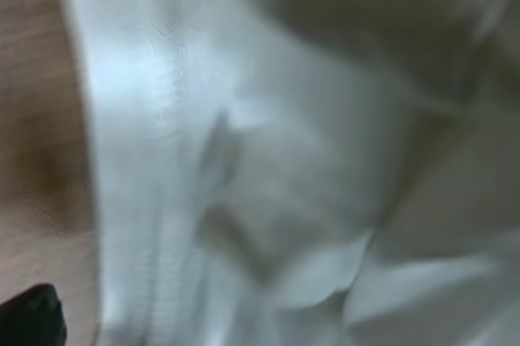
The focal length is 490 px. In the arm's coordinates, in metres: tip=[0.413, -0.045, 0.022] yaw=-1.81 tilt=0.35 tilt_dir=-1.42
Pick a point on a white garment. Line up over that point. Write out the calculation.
White garment: pixel (279, 219)
Spot straight below the gripper: (258, 229)
Error right in the image ≈ 0.006 m
Error up in the image ≈ 0.001 m
Image right, in the arm's axes = (cos(yaw), sin(yaw)) = (cos(-1.81), sin(-1.81)) = (-0.237, -0.972)
Image up, in the arm's axes = (-sin(yaw), cos(yaw)) = (0.972, -0.237)
Move = error right × image right + error up × image up = 0.006 × (-0.237, -0.972) + 0.001 × (0.972, -0.237) = (0.000, -0.006) m
Target = tip + move = (0.413, -0.045) + (0.000, -0.006) = (0.413, -0.051) m
Distance to move = √(0.000² + (-0.006)²) = 0.006 m
Lined up before moving (within 0.02 m)? 0.006 < 0.02, so yes
